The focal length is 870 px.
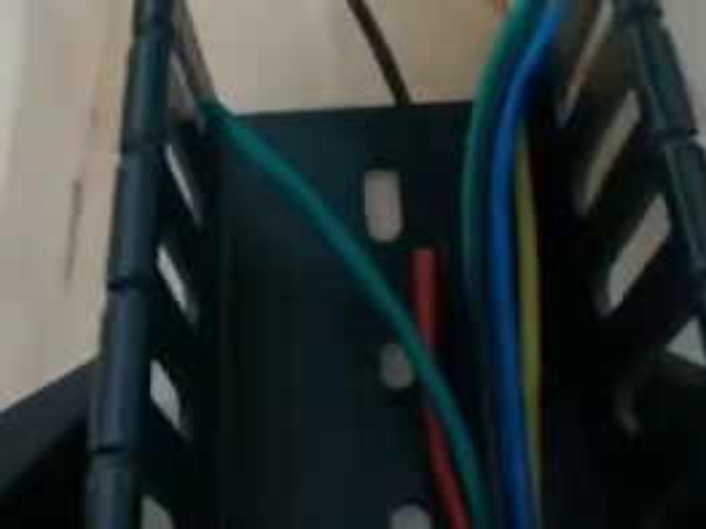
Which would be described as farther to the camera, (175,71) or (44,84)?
(44,84)

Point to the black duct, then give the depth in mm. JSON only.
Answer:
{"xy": [398, 412], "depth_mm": 109}

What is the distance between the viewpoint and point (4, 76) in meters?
0.137

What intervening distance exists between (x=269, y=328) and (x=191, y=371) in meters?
0.018

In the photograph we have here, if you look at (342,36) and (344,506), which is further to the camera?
(342,36)

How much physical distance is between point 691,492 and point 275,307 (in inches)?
2.16

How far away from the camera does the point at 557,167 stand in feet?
0.366

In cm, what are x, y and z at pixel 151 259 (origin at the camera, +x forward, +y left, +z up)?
(8.2, 1.9, 0.1)

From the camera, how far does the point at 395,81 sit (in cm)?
13.5

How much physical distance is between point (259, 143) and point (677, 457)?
68mm

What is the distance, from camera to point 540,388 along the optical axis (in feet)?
0.358

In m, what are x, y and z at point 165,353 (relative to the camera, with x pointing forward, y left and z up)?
(0.088, 0.019, -0.009)

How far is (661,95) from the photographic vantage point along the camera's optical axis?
8.6cm

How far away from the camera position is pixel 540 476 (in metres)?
0.105

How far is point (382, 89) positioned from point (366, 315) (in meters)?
0.040

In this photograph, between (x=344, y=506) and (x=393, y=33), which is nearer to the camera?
(x=344, y=506)

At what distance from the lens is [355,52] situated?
0.139 metres

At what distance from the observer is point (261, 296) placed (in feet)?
0.380
